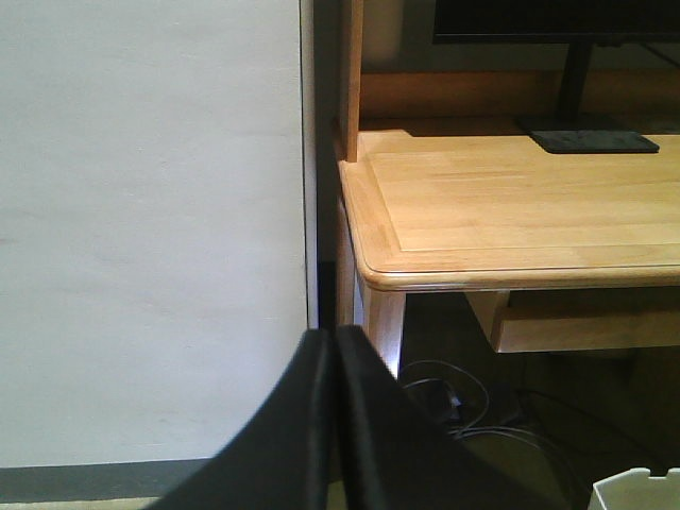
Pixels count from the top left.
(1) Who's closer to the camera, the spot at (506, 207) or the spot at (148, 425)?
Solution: spot at (506, 207)
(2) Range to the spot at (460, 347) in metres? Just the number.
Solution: 1.511
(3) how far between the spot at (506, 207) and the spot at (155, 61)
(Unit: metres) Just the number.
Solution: 0.479
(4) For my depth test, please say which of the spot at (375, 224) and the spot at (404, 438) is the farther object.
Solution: spot at (375, 224)
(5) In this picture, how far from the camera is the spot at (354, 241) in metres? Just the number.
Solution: 0.578
